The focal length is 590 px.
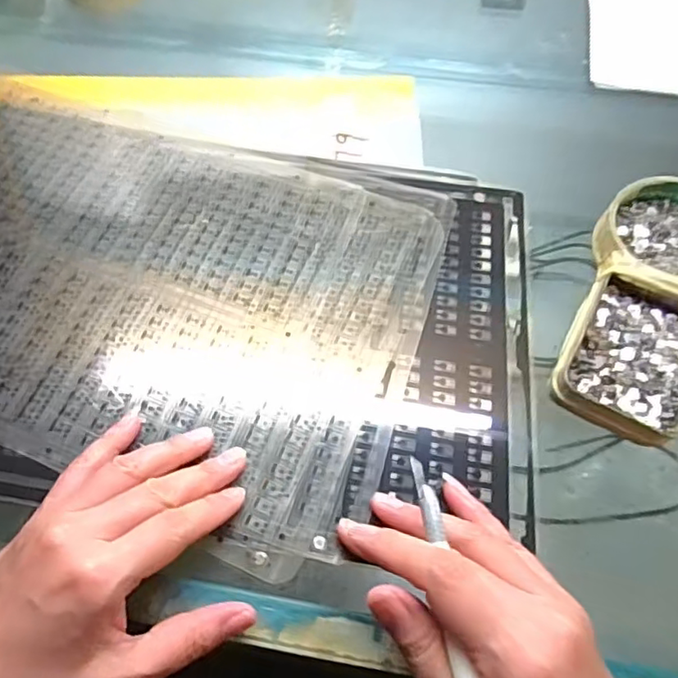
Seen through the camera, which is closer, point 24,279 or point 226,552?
point 226,552

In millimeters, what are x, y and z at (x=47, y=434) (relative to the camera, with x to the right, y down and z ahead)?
(-152, 50, 284)

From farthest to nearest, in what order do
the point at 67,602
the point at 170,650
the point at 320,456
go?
the point at 320,456, the point at 170,650, the point at 67,602

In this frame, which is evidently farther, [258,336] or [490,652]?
[258,336]

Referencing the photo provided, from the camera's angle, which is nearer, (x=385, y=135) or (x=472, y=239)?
(x=472, y=239)

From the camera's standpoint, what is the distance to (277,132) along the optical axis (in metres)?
0.422

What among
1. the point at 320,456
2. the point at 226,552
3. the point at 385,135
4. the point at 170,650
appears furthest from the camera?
the point at 385,135

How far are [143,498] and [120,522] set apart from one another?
0.051 ft

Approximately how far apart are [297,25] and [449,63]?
7.23 inches

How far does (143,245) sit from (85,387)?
0.101 m

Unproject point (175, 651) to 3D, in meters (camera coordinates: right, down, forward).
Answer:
(-0.068, 0.131, 0.230)

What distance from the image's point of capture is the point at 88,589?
0.677 ft

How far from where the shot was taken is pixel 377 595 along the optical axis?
0.231 metres

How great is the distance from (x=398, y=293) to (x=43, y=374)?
208mm

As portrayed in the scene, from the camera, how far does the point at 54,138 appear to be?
390 mm

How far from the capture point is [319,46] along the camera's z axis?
728 millimetres

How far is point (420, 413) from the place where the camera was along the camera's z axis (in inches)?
12.59

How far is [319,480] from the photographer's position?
0.295 m

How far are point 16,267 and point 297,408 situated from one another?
19.0cm

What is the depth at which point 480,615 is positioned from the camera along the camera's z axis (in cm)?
21.8

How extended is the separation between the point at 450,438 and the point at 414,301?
85mm

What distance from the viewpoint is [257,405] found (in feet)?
1.013

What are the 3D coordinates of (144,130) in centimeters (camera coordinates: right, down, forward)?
(-13.8, -14.5, 40.6)
